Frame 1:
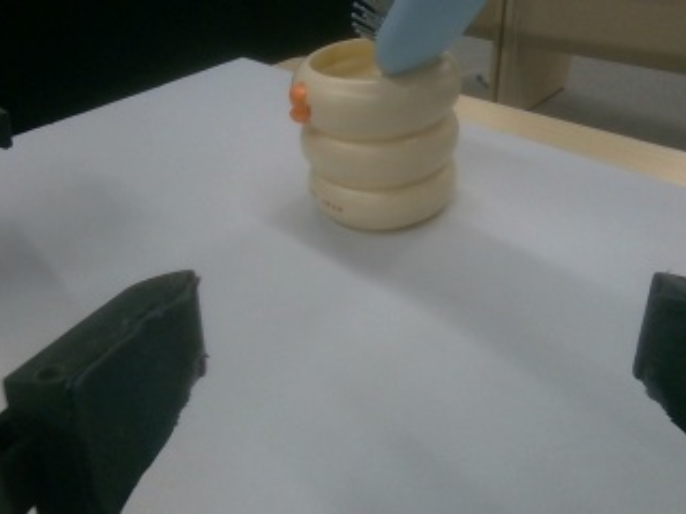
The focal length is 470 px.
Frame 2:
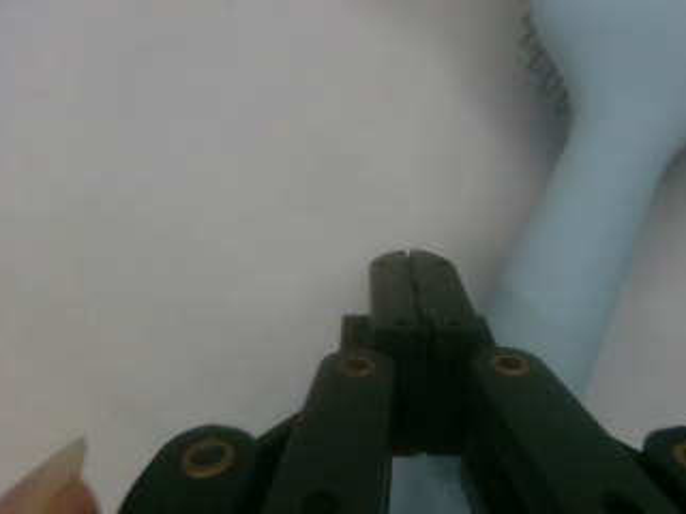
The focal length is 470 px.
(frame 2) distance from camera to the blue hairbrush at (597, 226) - 105 mm
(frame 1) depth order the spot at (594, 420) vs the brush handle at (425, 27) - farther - The brush handle at (425, 27)
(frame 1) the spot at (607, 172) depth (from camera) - 336 mm
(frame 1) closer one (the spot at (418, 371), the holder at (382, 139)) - The spot at (418, 371)
